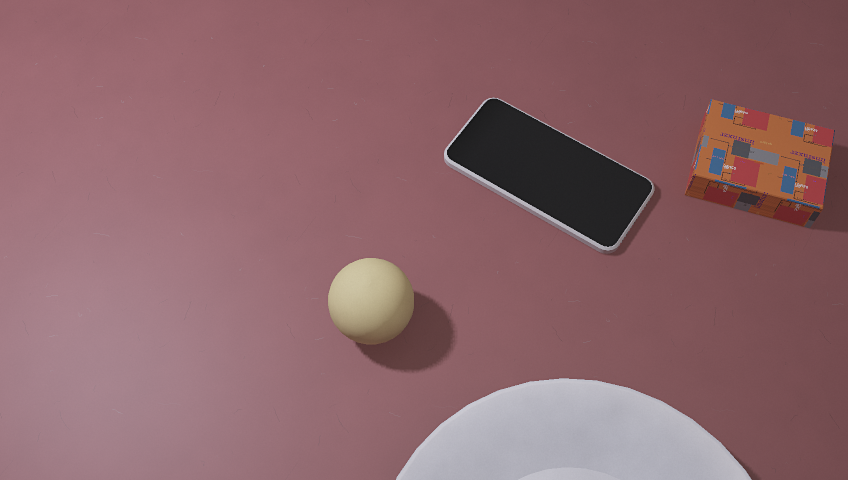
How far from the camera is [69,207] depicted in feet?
2.32

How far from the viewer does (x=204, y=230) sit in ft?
2.29

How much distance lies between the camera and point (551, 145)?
0.72 meters

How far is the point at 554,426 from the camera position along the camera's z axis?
2.018 feet

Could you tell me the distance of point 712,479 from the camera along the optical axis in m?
0.59

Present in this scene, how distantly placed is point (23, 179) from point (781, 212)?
551 mm

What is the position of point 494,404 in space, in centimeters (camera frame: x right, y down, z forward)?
(4.4, 10.3, 61.3)

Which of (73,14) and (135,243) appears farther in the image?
(73,14)

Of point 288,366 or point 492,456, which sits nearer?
point 492,456

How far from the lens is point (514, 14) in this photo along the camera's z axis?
79.5 cm

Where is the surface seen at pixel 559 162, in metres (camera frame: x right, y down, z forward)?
(0.100, -0.057, 0.716)

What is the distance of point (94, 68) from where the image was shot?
0.77 m

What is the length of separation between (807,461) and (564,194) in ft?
0.79

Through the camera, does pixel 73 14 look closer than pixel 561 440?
No

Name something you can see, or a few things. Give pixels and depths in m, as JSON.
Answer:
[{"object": "box", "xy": [761, 163], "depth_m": 0.690}]

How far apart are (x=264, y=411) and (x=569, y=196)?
0.859 feet

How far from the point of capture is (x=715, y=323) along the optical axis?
0.66m

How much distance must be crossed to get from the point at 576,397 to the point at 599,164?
0.19 meters
